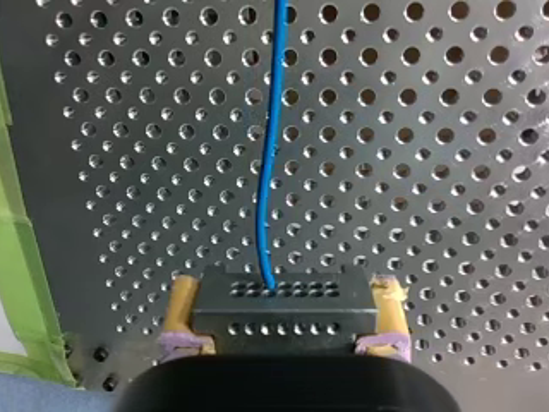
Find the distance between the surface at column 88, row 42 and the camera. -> 11.1 in
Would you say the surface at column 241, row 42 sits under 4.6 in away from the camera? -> No
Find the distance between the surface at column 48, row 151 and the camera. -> 12.4 in
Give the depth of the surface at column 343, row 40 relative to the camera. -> 10.1 in
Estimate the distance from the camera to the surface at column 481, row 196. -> 11.0 in
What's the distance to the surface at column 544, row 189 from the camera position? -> 10.7 in
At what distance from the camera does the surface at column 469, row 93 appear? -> 10.1 in
